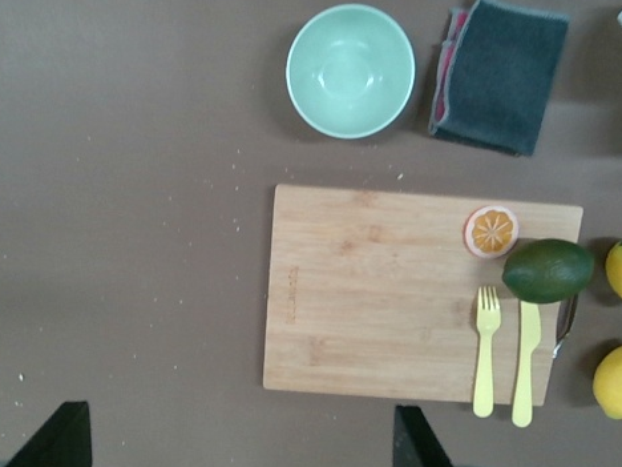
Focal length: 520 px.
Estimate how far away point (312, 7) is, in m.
0.516
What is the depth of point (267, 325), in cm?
57.8
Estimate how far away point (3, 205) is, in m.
0.567
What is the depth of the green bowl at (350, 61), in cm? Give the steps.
Actual span ≈ 12.0 cm
Opposite edges: (350, 4), (350, 137)
Apparent span = 137 - 4 = 133 px
Distance from the camera = focal length × actual span / apparent span = 520 × 12.0 / 133 = 46.9 cm
